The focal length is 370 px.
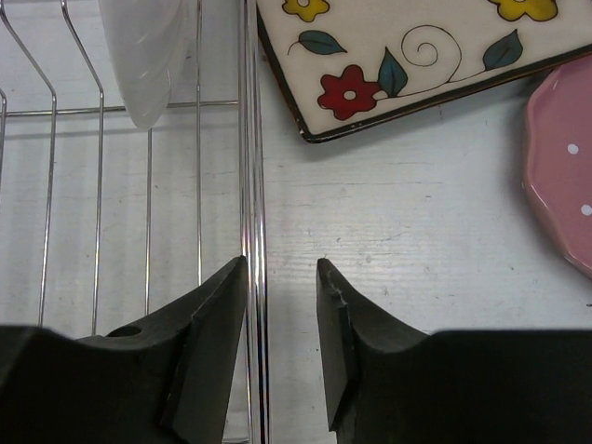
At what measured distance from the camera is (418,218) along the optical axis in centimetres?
23.7

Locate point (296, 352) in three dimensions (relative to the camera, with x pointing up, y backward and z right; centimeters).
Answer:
(-8.0, -22.1, 0.0)

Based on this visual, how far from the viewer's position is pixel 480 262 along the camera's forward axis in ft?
0.758

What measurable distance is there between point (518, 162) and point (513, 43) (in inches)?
3.00

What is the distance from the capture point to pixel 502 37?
237 mm

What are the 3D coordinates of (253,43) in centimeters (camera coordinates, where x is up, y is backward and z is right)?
(12.4, -25.4, -2.9)

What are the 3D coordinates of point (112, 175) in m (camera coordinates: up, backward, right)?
(0.031, -0.245, -0.124)

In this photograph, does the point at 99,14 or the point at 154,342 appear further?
the point at 99,14

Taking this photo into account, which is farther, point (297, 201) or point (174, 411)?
point (297, 201)

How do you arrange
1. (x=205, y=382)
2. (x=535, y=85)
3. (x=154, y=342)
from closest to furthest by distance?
(x=154, y=342) < (x=205, y=382) < (x=535, y=85)

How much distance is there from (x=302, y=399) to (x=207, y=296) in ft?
0.482

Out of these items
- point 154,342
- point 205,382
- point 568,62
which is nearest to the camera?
point 154,342

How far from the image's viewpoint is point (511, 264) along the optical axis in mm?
230

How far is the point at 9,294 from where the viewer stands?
0.230 metres

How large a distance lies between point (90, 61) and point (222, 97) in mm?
101

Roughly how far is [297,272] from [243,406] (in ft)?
0.283

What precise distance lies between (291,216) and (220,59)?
0.127m

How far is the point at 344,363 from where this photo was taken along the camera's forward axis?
7.7cm

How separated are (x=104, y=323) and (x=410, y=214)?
0.676 ft

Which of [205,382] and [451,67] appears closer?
[205,382]

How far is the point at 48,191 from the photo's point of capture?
0.243m

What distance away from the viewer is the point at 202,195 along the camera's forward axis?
24.2cm

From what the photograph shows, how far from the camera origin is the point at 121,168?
0.808 feet
